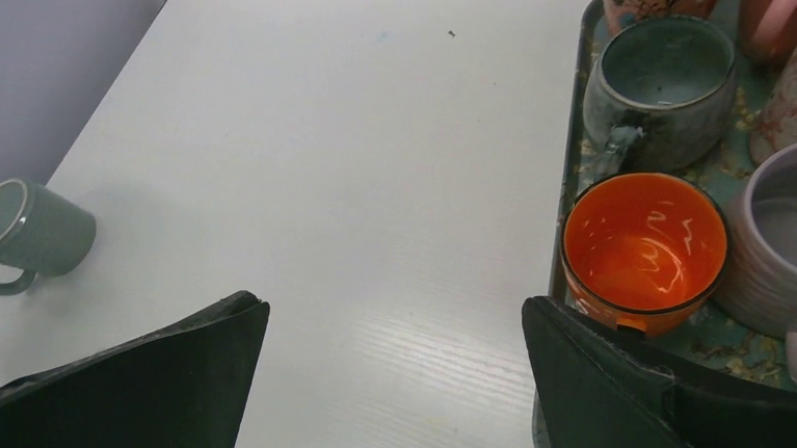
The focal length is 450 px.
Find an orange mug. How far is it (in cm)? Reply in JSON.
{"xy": [644, 224], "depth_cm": 31.0}
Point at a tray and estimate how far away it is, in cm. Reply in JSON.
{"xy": [711, 340], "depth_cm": 29.5}
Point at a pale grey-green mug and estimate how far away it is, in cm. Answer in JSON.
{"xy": [29, 231], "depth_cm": 48.6}
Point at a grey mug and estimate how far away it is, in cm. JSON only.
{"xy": [662, 83], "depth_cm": 30.5}
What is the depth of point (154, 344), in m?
0.094
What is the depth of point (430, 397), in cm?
34.6
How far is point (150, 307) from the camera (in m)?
0.479
